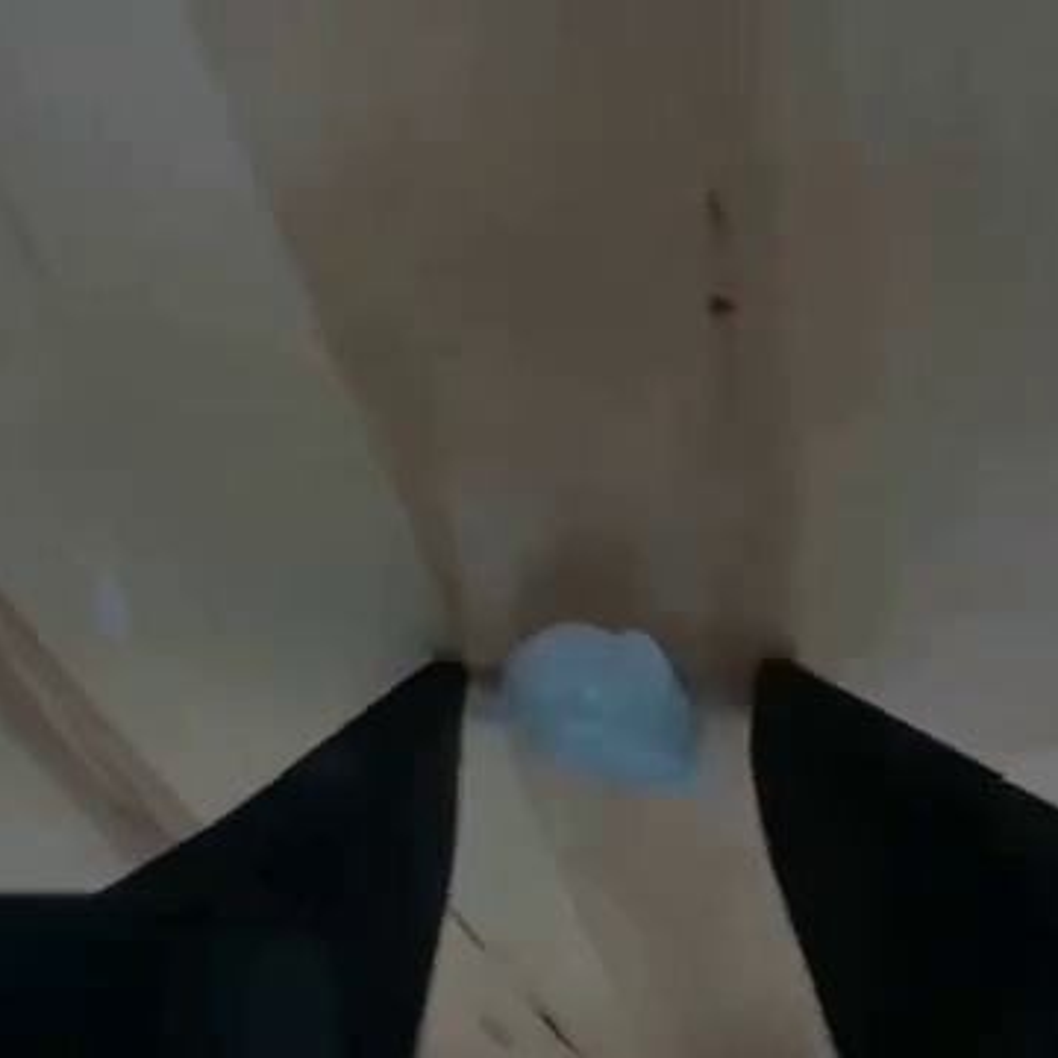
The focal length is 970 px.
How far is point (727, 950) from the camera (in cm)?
12.6
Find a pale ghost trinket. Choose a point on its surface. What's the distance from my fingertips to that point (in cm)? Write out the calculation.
Where the fingertips would meet: at (605, 695), depth ≈ 10.9 cm
Pale ghost trinket: at (595, 700), depth ≈ 9.7 cm
Forward = object depth - fingertip depth = 9.7 - 10.9 = -1.2 cm
Right of the fingertips ≈ -0.2 cm
Down from the fingertips ≈ -0.1 cm
Straight-line distance = √(forward² + right² + down²) = √((-1.2)² + (-0.2)² + (-0.1)²) = 1.2 cm
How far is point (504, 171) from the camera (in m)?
0.069
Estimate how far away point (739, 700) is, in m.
0.099
